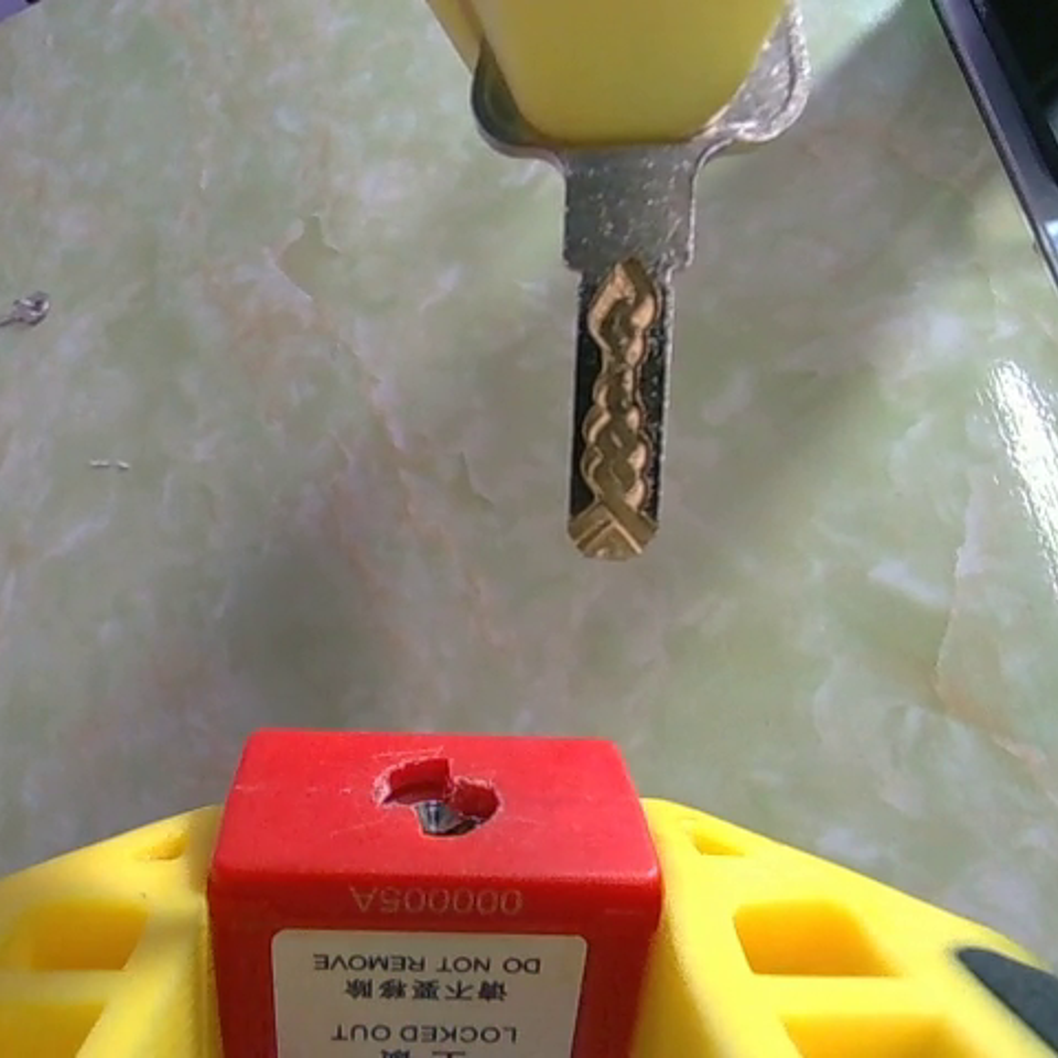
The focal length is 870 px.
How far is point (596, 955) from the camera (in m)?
0.07
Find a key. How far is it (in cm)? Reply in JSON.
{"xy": [627, 192], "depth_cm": 6.5}
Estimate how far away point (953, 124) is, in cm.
32.2
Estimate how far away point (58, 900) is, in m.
0.07
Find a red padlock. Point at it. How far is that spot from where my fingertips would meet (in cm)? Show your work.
Where the fingertips would meet: at (428, 799), depth ≈ 9.5 cm
Red padlock: at (426, 893), depth ≈ 7.1 cm
Forward = object depth − fingertip depth = 7.1 − 9.5 = -2.4 cm
Right of the fingertips ≈ 0.0 cm
Down from the fingertips ≈ 0.0 cm
Total distance = √(forward² + right² + down²) = √((-2.4)² + 0.0² + 0.0²) = 2.4 cm
